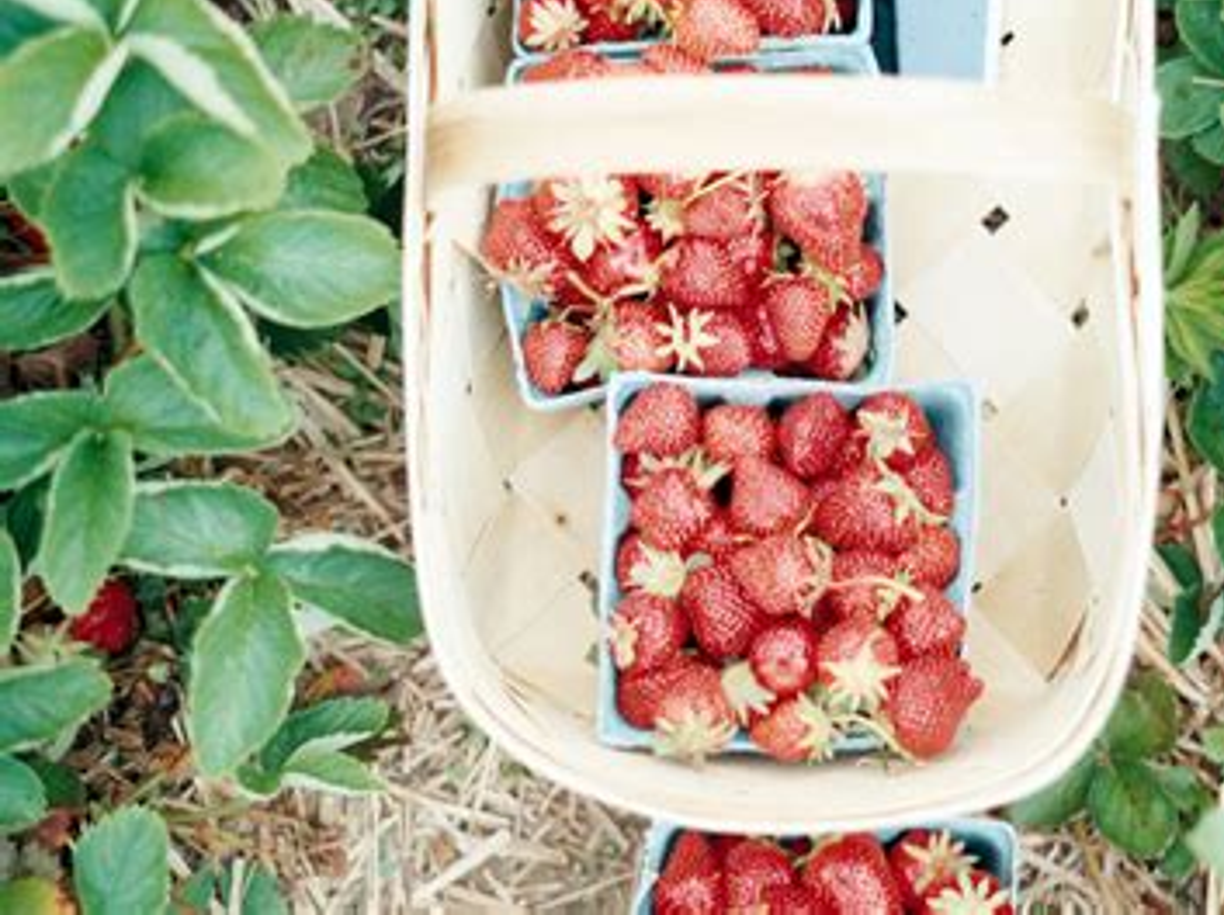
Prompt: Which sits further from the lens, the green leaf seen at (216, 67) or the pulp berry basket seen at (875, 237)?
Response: The pulp berry basket

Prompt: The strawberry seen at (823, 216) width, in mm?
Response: 33mm

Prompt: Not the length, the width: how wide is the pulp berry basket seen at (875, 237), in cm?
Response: 15.1cm

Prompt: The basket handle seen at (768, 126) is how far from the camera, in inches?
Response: 42.2in

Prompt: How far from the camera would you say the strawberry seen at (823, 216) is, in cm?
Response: 120.8cm

